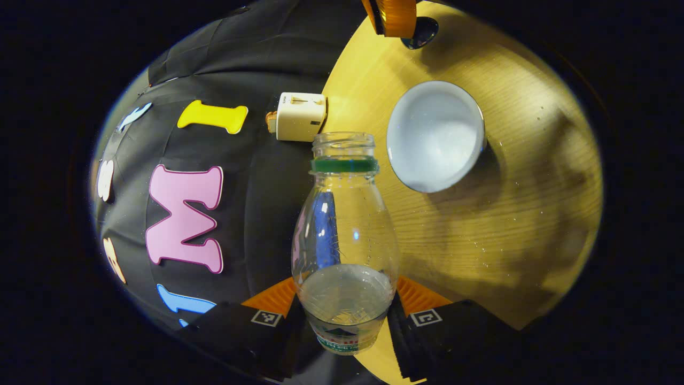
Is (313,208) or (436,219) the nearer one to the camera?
(313,208)

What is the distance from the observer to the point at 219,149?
1.520 feet

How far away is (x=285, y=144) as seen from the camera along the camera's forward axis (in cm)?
61.4

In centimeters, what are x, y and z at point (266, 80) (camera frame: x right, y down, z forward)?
(-26.2, -45.2, 42.0)

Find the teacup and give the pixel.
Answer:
[435,136]

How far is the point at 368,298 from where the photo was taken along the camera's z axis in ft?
0.24

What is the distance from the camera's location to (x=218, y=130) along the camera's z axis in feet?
1.45

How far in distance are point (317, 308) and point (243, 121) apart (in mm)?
622

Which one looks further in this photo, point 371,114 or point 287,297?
point 371,114

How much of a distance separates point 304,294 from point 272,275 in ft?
1.53

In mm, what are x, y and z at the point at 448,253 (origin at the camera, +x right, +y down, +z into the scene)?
(102, 64, 133)

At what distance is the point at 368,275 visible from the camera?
0.07m

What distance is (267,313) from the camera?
0.06m

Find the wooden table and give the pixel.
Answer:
(507,224)

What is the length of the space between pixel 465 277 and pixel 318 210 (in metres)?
0.15

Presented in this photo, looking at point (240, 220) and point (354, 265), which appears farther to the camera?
point (240, 220)

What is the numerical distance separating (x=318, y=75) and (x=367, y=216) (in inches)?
26.31

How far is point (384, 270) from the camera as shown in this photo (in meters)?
0.08

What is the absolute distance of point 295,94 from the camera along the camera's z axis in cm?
45.2
